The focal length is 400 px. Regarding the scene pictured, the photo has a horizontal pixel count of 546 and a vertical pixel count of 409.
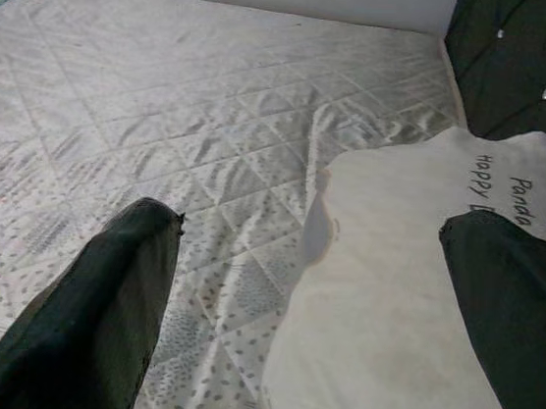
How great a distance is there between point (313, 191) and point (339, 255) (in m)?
0.271

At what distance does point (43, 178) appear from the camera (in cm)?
63.3

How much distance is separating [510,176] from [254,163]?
0.394m

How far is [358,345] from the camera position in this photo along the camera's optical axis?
1.014ft

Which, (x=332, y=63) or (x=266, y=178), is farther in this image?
(x=332, y=63)

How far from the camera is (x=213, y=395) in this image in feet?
1.387

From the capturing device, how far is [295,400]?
0.311 meters

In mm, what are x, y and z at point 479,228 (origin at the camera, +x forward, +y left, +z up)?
(87, -45, -5)

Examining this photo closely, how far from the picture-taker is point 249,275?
53.3cm

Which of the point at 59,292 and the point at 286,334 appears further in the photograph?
the point at 286,334

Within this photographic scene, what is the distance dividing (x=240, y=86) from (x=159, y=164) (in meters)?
0.305

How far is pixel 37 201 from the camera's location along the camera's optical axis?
59.6 centimetres

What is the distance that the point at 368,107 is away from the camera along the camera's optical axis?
860 mm

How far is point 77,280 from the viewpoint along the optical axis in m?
0.063

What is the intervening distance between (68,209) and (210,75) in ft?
1.531

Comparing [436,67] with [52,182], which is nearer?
[52,182]

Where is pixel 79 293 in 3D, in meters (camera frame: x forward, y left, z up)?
(0.061, 0.029, -0.013)

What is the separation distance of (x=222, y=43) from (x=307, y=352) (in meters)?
0.898

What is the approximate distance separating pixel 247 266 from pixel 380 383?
0.938 ft

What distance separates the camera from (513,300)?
7.4 cm

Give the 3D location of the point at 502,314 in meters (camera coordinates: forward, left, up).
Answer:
(0.078, -0.045, -0.021)

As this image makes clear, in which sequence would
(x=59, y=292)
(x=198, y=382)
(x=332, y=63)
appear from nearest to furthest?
1. (x=59, y=292)
2. (x=198, y=382)
3. (x=332, y=63)

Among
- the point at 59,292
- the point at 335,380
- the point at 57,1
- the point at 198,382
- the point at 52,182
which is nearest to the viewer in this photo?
the point at 59,292
